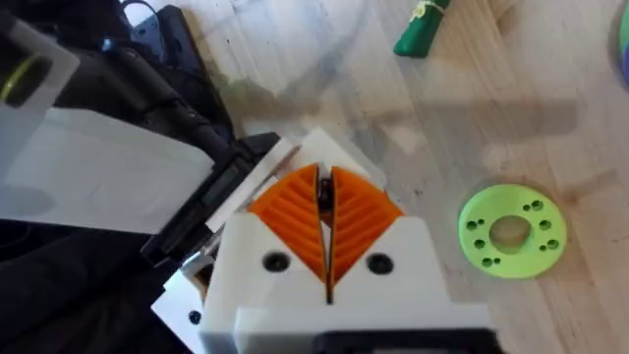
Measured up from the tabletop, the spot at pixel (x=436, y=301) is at 289 mm.
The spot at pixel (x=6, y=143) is 274 mm above the tabletop.
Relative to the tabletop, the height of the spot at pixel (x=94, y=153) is 243 mm.
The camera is 370 mm above the tabletop.
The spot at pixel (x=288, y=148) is 194 mm above the tabletop.
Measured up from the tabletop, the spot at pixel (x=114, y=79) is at 192 mm.
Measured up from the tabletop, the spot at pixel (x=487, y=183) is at 0 mm.
